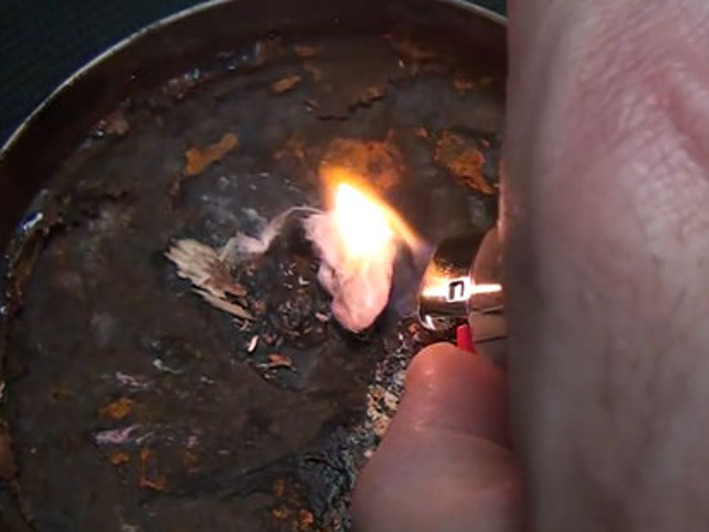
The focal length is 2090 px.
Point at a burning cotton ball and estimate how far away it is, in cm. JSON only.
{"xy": [347, 251], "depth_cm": 40.0}
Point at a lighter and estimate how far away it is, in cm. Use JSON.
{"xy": [467, 294], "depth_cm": 37.3}
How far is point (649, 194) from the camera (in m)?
0.28
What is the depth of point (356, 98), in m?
0.41
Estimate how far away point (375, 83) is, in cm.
41.6
